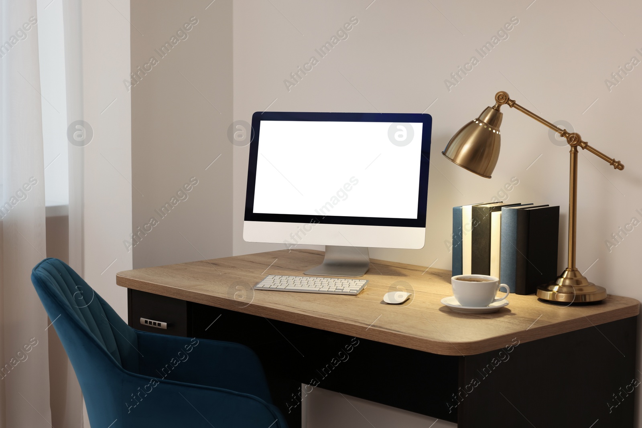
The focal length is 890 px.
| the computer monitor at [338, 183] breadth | 485 mm |
